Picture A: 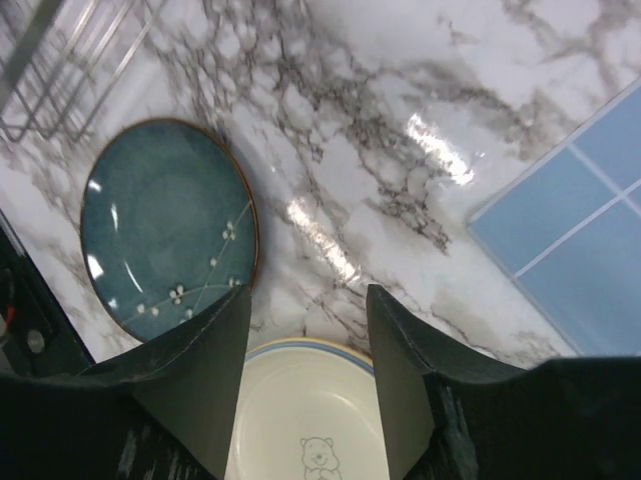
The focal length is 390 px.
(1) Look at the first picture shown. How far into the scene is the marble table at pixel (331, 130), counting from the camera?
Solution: 31.4 cm
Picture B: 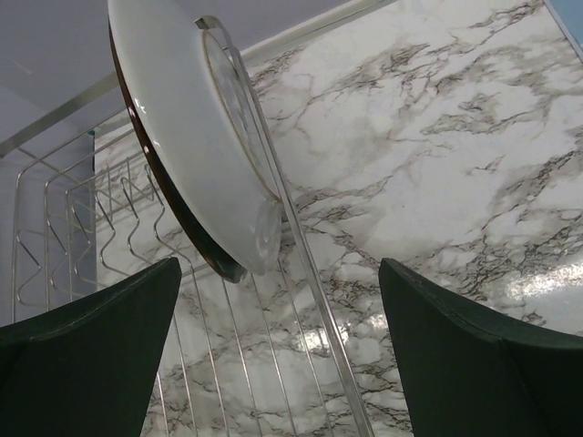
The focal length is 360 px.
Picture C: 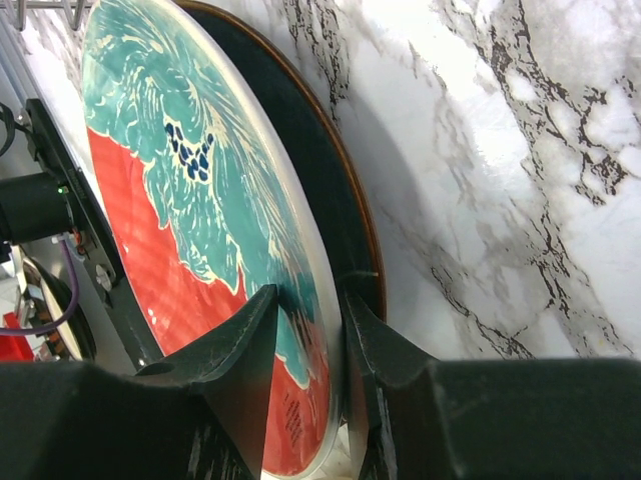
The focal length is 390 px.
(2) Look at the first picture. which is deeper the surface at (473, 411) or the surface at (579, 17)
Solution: the surface at (579, 17)
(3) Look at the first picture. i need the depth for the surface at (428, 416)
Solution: 6.2 cm
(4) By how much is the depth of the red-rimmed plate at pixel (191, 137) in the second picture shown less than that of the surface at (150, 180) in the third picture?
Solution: 4.0 cm
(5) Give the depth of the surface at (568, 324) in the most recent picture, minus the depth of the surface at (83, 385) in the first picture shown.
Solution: 6.2 cm
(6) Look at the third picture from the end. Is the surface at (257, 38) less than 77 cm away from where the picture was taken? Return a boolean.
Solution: true
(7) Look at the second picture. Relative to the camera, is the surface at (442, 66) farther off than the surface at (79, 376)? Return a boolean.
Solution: true
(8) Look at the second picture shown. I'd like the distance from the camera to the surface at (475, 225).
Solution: 30.3 cm
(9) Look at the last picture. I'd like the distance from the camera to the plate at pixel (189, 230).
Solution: 20.5 cm
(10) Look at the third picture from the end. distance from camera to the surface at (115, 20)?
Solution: 39.5 cm
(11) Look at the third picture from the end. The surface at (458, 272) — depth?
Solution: 28.5 cm
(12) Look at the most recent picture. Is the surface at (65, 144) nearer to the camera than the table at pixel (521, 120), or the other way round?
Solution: the table at pixel (521, 120)
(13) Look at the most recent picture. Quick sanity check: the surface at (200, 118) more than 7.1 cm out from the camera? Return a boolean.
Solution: true
